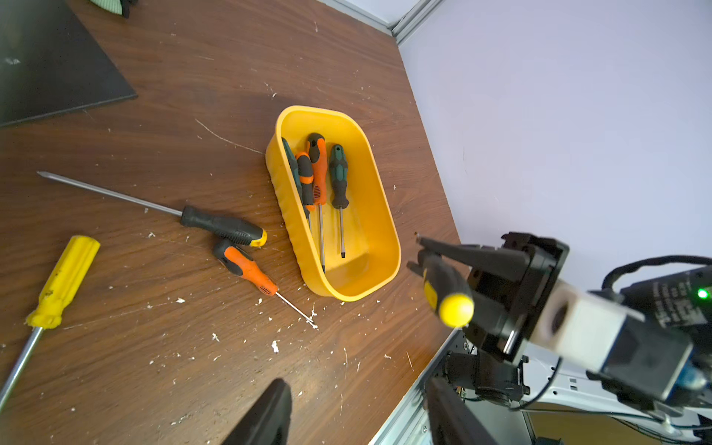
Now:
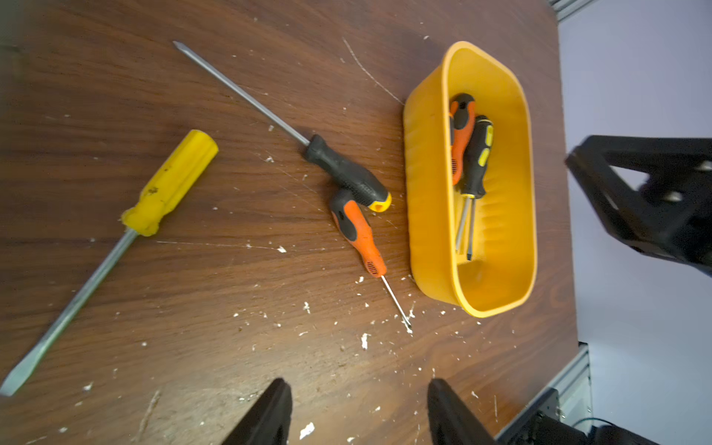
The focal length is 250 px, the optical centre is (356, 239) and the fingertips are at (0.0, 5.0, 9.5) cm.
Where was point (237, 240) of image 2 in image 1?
[137, 305]
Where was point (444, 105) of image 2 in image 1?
[284, 158]
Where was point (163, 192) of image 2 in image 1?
[59, 291]
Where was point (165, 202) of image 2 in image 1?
[63, 298]
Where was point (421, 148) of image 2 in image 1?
[282, 188]
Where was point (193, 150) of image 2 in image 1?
[77, 251]
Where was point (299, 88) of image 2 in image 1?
[164, 171]
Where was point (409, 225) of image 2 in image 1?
[293, 246]
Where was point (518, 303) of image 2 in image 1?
[390, 278]
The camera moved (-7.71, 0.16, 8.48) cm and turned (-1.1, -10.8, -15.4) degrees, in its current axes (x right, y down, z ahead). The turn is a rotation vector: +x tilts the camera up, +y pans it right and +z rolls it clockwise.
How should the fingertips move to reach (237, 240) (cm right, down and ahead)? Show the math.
In image 1: (137, 305)
Lens distortion: small
With the camera's turn undone = (137, 305) rotated by (1.1, 10.8, 15.4) degrees = (202, 245)
Shift in x = 202 - 237 = -35 px
Pixels from centre = 202 - 356 = -154 px
Depth = (focal length * move right - pixels from centre * move ahead) / shift = (250 * (-7.71) - (-154) * 8.48) / (-35) = (-1927.5 - (-1305.92)) / (-35) = -621.58 / (-35) = 17.8 cm
Right of the camera = (x - centre x) * depth / focal length = (237 - 356) * 17.8 / 250 = -8.5 cm
Down from the camera = (y - centre y) * depth / focal length = (240 - 239) * 17.8 / 250 = 0.1 cm
From the fingertips = (right, down, depth) - fingertips = (-8.5, 0.1, 17.8) - (0.0, 5.0, 9.5) = (-8.5, -4.9, 8.3) cm
Would the fingertips close on that exact spot? no
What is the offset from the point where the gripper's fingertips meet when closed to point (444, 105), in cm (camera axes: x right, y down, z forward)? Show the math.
In image 1: (284, 158)
Lens distortion: small
With the camera's turn undone = (284, 158) rotated by (1.1, 10.8, 15.4) degrees = (356, 145)
Shift in x = 356 - 444 = -88 px
Pixels from centre = 356 - 356 = 0 px
Depth = (focal length * move right - pixels from centre * move ahead) / shift = (250 * (-7.71) - 0 * 8.48) / (-88) = (-1927.5 - 0) / (-88) = -1927.5 / (-88) = 21.9 cm
Right of the camera ~ 7.8 cm
Down from the camera ~ -11.1 cm
From the fingertips = (right, down, depth) - fingertips = (7.8, -11.1, 21.9) - (0.0, 5.0, 9.5) = (7.8, -16.1, 12.4) cm
Would the fingertips close on that exact spot? no
